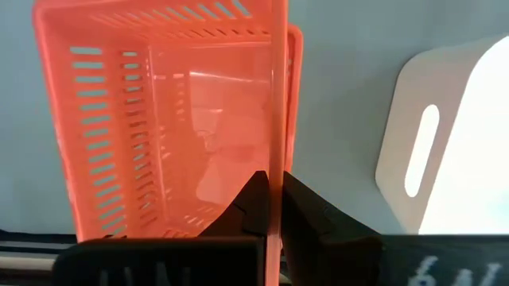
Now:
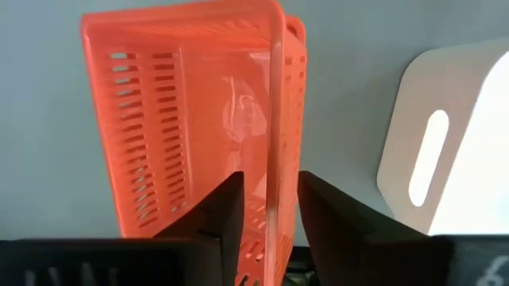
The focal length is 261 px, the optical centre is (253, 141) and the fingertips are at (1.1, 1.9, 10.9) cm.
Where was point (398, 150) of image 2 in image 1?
[394, 147]
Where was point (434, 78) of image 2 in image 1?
[427, 76]
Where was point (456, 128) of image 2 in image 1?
[445, 123]
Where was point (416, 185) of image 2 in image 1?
[410, 179]
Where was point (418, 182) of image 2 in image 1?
[412, 176]
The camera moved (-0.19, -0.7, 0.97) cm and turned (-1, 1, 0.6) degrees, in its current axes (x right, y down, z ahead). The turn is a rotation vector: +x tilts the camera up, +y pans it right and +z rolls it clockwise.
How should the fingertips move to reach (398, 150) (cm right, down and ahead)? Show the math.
In image 1: (394, 147)
Lens distortion: small
Without the rotation = (394, 147) rotated by (1, -1, -0.6) degrees = (388, 141)
Parallax in x = 388 - 398 = -10 px
Pixels from centre = 388 - 253 = 135 px
Depth = (focal length · move right - pixels from centre · move ahead) / parallax = (261 · (-0.19) - 135 · 0.97) / (-10) = (-49.59 - 130.95) / (-10) = -180.54 / (-10) = 18.1 cm
Right of the camera = (x - centre x) · depth / focal length = (398 - 253) · 18.1 / 261 = 10.1 cm
Down from the camera = (y - centre y) · depth / focal length = (150 - 141) · 18.1 / 261 = 0.6 cm
Offset = (right, down, depth) - fingertips = (10.1, 0.6, 18.1) - (1.1, 1.9, 10.9) = (9.0, -1.3, 7.2) cm
Is that point where the fingertips would close? no
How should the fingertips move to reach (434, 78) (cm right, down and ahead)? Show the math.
In image 1: (427, 76)
Lens distortion: small, but the parallax is too slight for a reliable depth
Depth by eye ≈ 15.2 cm
Right of the camera ≈ 10.7 cm
Down from the camera ≈ -3.7 cm
Offset = (right, down, depth) - fingertips = (10.7, -3.7, 15.2) - (1.1, 1.9, 10.9) = (9.6, -5.6, 4.3) cm
Is that point where the fingertips would close? no
